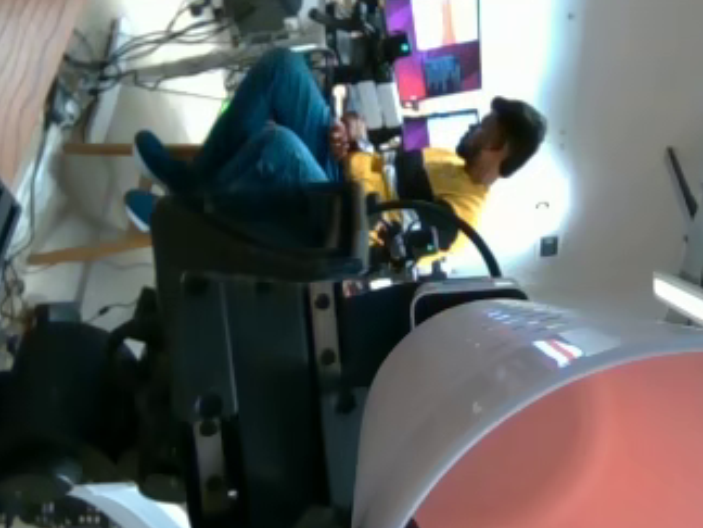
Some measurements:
Point 55,159 is at a depth of 2.23 meters.
Point 261,200 sits 0.21 meters from the camera.
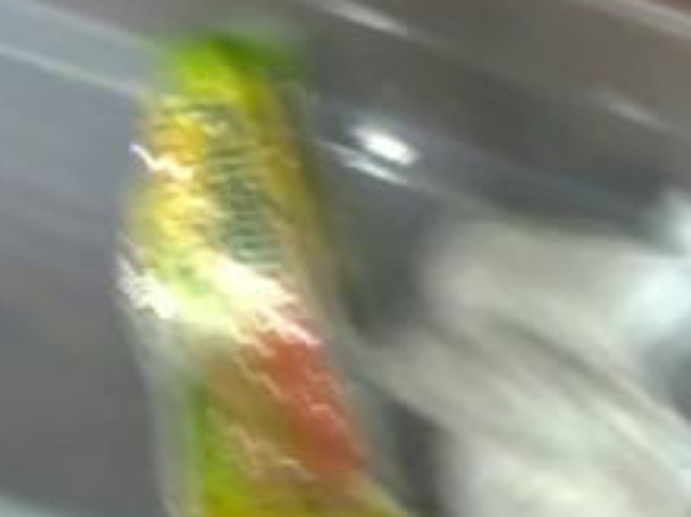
Point 377,178 is at a depth of 0.29 meters.
Point 285,326 sits 0.25 meters from the camera.
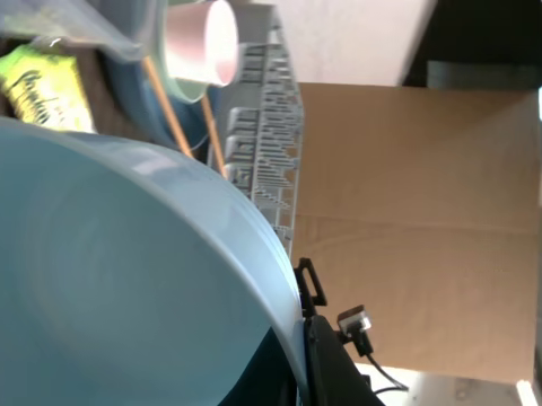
Point 442,139 is at a depth of 1.05 meters.
Point 111,80 sits 0.33 meters from the camera.
